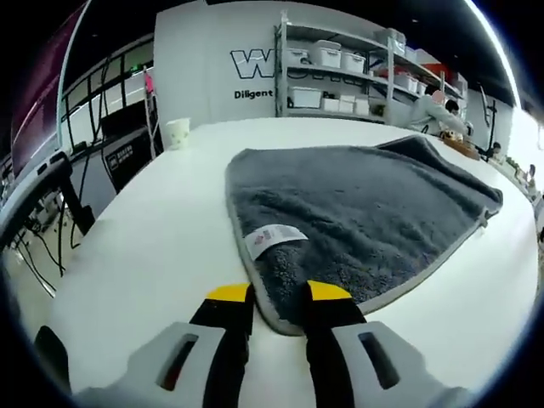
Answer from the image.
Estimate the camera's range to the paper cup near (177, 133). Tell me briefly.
The paper cup near (177, 133) sits 0.427 m from the camera.

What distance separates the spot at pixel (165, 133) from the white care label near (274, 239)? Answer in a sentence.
The actual distance between the spot at pixel (165, 133) and the white care label near (274, 239) is close to 2.618 m.

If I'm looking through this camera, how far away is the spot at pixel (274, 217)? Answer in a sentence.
In this image, the depth of the spot at pixel (274, 217) is roughly 0.182 m.

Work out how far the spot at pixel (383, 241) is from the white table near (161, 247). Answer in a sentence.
The distance of the spot at pixel (383, 241) from the white table near (161, 247) is about 0.219 m.

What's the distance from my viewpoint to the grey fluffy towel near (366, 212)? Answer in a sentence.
From the viewpoint of this photo, the grey fluffy towel near (366, 212) is 0.184 m away.

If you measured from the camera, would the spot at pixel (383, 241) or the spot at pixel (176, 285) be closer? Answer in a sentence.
Comparing how far the spot at pixel (383, 241) and the spot at pixel (176, 285) are from the camera, the nearer is the spot at pixel (176, 285).

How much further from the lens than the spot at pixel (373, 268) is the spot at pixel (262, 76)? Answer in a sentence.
From the camera, the spot at pixel (262, 76) is more distant than the spot at pixel (373, 268) by 1.913 m.

